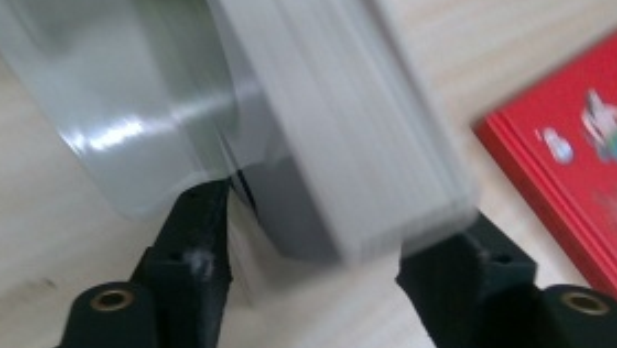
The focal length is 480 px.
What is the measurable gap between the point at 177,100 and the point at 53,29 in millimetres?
57

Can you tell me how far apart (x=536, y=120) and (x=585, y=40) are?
6.4cm

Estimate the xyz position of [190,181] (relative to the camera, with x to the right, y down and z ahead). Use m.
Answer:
(-0.044, 0.003, 0.175)

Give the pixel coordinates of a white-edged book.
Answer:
[349,133]

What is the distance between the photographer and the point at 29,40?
0.588 ft

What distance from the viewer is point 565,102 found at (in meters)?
0.208

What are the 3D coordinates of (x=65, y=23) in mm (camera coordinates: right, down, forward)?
(-97, -60, 184)

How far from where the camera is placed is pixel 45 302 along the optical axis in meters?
0.152

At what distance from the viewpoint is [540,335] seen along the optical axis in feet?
0.228

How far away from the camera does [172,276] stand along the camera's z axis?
0.072m

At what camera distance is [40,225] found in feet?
0.523

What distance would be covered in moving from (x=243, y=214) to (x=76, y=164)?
0.064 meters

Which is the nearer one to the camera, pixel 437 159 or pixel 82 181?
pixel 437 159

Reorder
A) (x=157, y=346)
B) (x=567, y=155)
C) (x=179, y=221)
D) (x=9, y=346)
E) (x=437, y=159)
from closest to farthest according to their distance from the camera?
(x=157, y=346), (x=179, y=221), (x=437, y=159), (x=9, y=346), (x=567, y=155)

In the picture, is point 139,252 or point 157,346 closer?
point 157,346

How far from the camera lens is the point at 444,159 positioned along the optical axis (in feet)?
0.361

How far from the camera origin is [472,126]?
8.17 inches

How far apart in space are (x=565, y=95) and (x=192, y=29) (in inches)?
6.22
